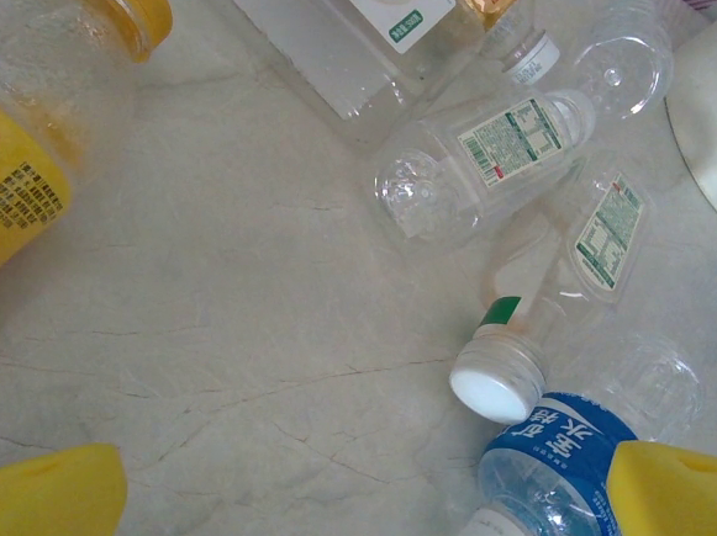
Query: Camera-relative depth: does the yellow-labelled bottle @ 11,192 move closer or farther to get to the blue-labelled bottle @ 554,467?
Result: Farther.
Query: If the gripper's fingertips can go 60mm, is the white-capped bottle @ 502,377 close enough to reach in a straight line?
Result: No.
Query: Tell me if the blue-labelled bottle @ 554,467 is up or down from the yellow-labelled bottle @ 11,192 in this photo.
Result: Down.
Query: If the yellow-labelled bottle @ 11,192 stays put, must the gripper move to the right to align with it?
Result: No.
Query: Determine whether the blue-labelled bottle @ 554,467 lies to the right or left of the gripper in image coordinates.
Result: Right.
